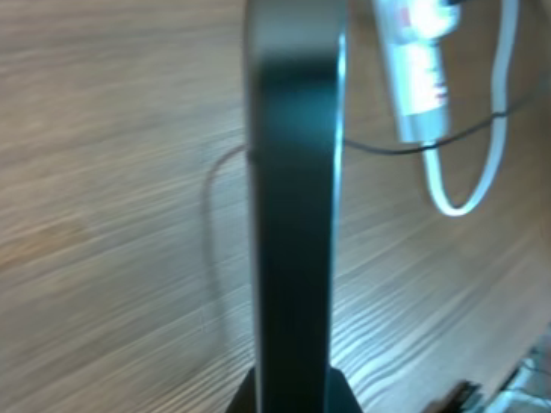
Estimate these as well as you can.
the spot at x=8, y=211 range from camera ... 29 cm
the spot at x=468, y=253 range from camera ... 61 cm
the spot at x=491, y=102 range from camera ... 65 cm
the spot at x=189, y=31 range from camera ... 36 cm
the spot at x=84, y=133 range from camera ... 32 cm
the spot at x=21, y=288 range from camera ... 29 cm
